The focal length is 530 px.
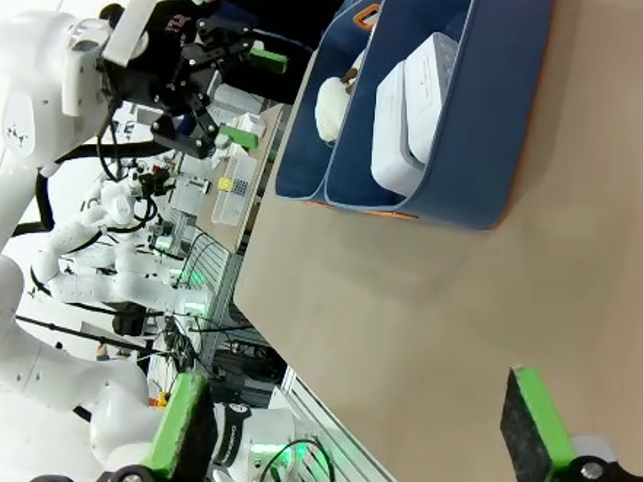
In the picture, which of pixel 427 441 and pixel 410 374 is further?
pixel 410 374

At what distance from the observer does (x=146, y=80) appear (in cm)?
48.3

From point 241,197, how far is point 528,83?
1746mm

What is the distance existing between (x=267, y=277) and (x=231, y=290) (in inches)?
45.47

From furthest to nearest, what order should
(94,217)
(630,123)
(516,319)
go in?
(94,217)
(516,319)
(630,123)

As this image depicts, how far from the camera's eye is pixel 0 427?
162.99 inches

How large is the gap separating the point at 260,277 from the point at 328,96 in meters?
0.46

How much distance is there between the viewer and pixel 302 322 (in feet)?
2.51

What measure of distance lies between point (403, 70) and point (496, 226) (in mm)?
181

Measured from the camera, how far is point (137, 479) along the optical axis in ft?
0.36

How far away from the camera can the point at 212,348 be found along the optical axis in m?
2.07

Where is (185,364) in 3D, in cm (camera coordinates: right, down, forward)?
(-56.8, 51.5, 212.3)

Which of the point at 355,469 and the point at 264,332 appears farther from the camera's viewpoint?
the point at 264,332

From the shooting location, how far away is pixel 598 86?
1.207 feet

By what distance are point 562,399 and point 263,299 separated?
696 mm

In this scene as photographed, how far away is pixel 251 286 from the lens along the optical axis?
1.05 meters

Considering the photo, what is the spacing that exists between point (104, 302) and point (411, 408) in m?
1.82

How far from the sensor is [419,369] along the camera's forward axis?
19.03 inches

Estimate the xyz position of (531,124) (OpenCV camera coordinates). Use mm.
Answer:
(183, -103, 432)

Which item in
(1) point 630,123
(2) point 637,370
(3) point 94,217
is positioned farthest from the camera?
(3) point 94,217

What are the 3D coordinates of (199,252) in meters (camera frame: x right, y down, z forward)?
(-0.621, 0.059, 2.637)

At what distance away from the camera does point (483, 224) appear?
439 mm

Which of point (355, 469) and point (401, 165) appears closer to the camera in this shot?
point (401, 165)
